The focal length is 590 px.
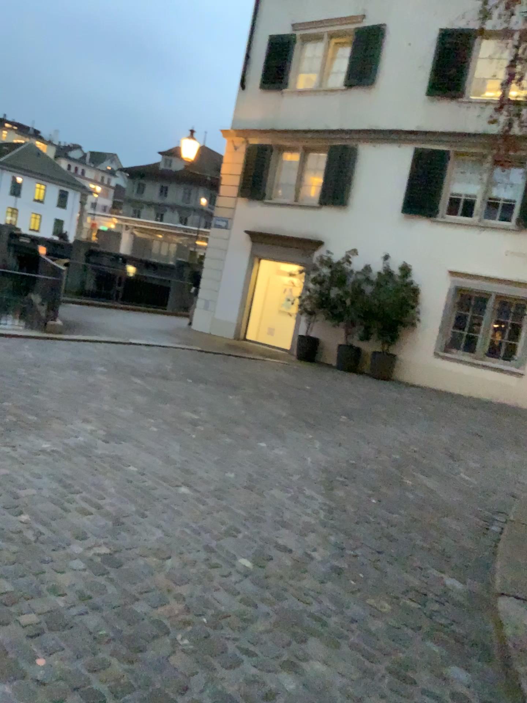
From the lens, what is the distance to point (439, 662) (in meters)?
2.31

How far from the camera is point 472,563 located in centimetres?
353

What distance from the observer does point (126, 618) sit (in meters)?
2.24

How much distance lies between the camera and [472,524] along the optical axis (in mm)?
4293

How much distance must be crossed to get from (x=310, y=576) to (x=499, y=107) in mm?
2718

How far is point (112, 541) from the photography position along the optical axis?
287cm

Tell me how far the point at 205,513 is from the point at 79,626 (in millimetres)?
1354

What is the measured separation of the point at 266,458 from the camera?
4922 millimetres

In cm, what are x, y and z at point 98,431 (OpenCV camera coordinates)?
(-136, 72, 487)

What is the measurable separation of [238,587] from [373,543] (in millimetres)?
1142

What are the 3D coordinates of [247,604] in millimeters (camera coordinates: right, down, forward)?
(-66, 1106, 2494)

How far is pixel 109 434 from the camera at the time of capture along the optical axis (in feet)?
15.8

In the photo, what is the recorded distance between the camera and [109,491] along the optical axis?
3520 mm

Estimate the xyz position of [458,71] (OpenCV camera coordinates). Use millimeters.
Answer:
(1057, -1470, 3168)

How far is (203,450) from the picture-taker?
15.8 ft

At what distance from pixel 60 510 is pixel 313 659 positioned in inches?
62.8

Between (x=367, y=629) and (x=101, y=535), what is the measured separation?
134 centimetres
